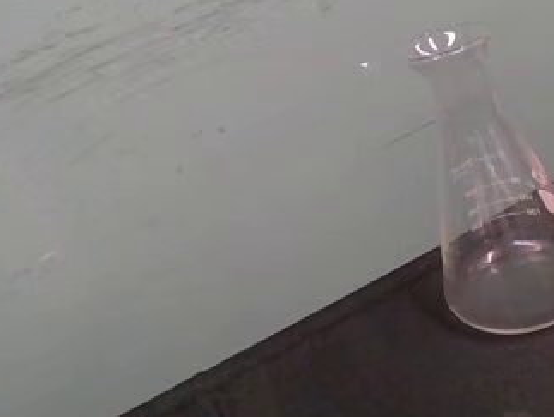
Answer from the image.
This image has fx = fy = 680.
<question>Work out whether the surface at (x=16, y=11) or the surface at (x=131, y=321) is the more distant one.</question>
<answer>surface at (x=131, y=321)</answer>
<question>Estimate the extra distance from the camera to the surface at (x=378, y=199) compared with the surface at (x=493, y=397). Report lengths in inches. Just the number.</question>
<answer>14.1</answer>
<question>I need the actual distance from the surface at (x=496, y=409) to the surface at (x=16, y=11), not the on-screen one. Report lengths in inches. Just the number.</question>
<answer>18.1</answer>
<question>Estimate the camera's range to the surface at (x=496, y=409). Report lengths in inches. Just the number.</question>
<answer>11.4</answer>
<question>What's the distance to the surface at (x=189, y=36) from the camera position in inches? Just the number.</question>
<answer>22.6</answer>
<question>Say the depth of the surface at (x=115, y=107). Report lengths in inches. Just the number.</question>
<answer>22.9</answer>
